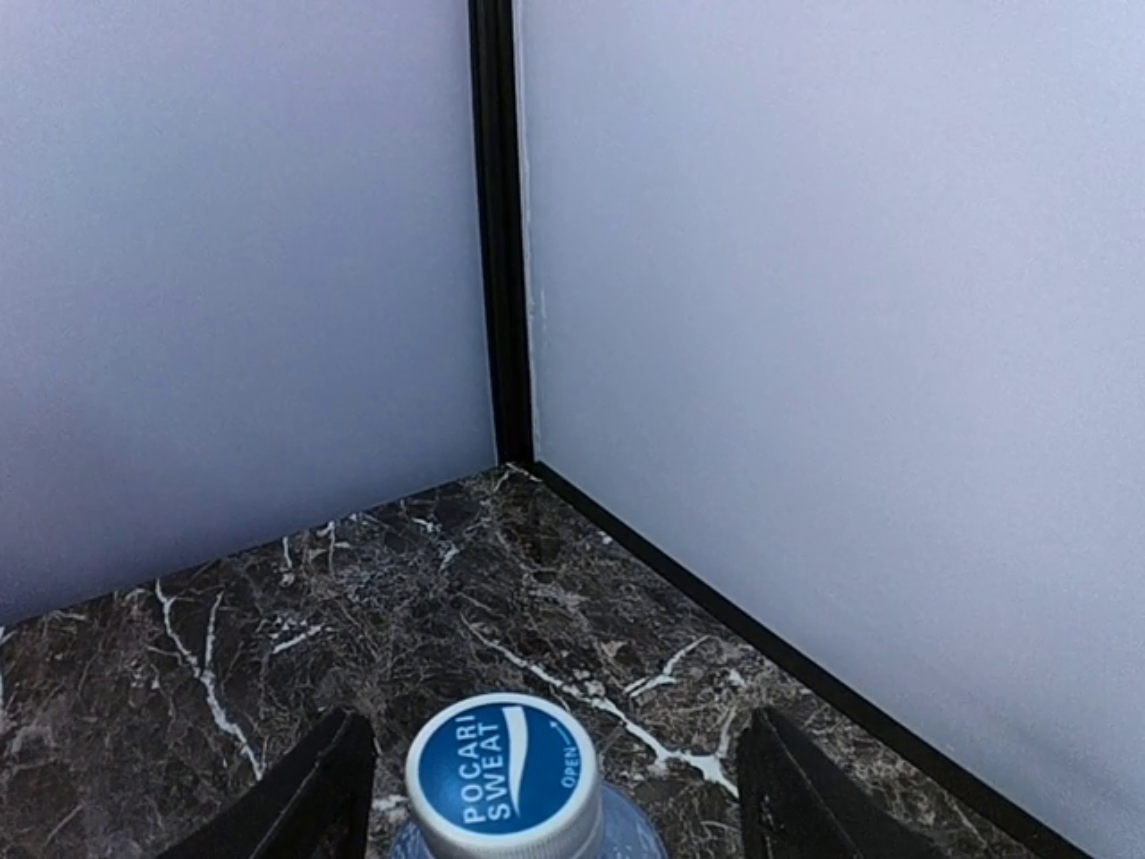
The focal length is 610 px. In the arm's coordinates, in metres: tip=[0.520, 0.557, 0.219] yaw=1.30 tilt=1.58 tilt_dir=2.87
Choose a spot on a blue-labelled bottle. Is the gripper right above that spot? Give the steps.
Blue-labelled bottle: at (503, 770)
Going straight down, the gripper lands at: (558, 742)
Error right in the picture ~ -0.007 m
Error up in the picture ~ -0.010 m
Picture right, in the arm's axes = (cos(yaw), sin(yaw)) = (cos(1.30), sin(1.30)) = (0.267, 0.964)
Picture up, in the arm's axes = (-sin(yaw), cos(yaw)) = (-0.964, 0.267)
Move = error right * picture right + error up * picture up = -0.007 * (0.267, 0.964) + (-0.010) * (-0.964, 0.267) = (0.008, -0.009) m
Goal = tip + move = (0.520, 0.557) + (0.008, -0.009) = (0.528, 0.548) m
Length of the move = sqrt(0.008**2 + (-0.009)**2) = 0.012 m
Lined up (within 0.02 m)? 0.012 < 0.02, so yes
